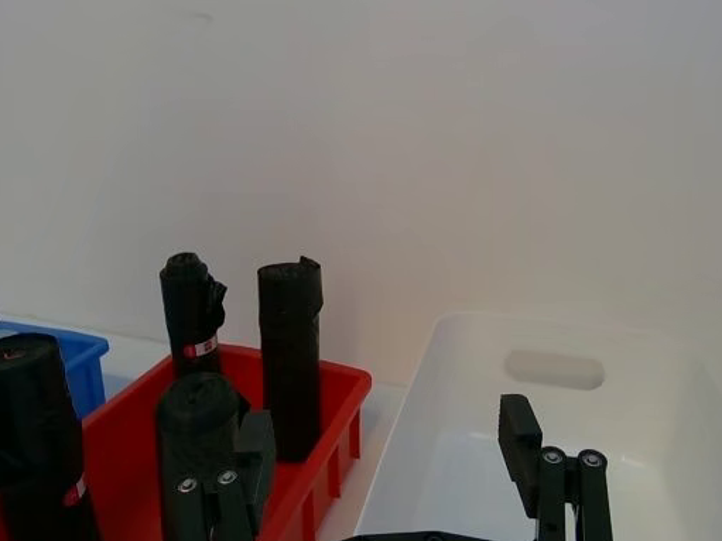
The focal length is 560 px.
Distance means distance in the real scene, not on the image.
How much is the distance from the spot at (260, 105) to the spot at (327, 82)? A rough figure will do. 7 centimetres.
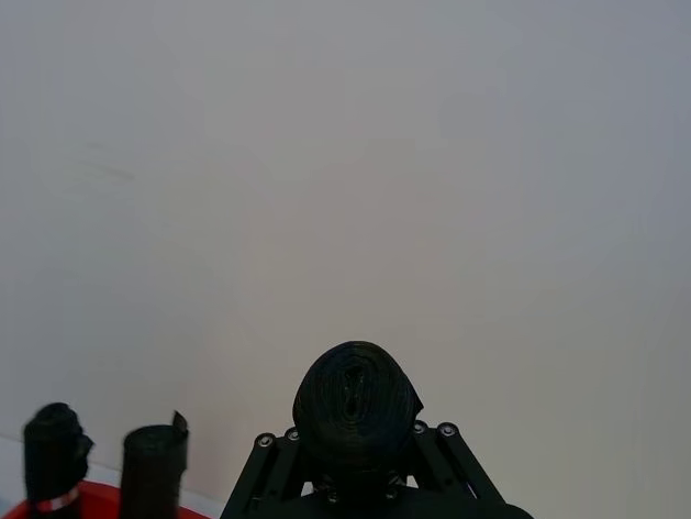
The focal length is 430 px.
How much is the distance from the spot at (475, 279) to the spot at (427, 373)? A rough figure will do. 10 centimetres.
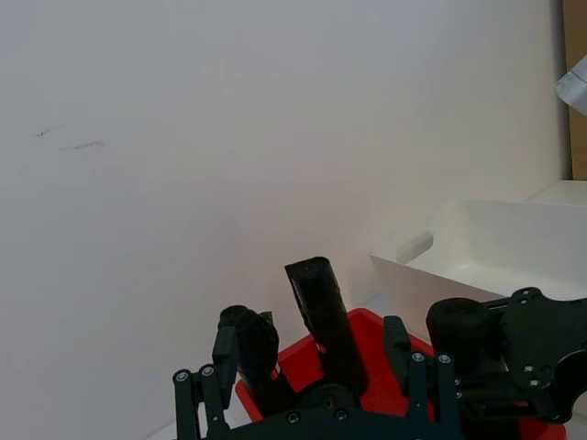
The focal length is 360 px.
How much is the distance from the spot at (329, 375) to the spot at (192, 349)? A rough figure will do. 18 centimetres.
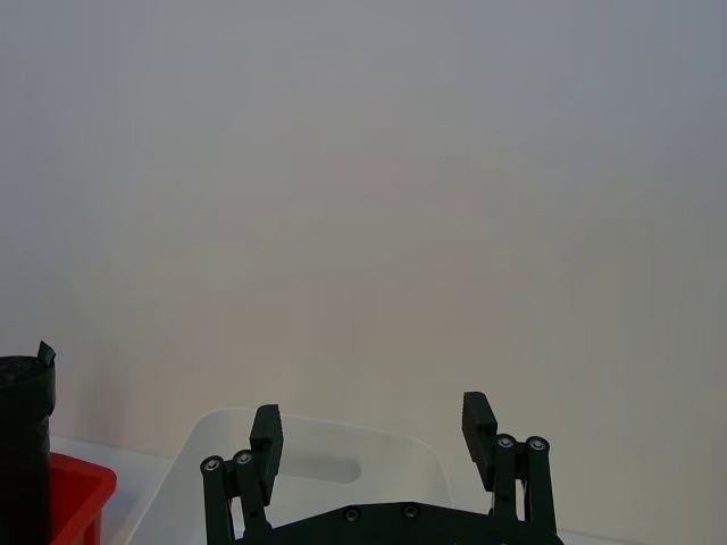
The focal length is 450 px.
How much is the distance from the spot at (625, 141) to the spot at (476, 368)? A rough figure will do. 22 centimetres.
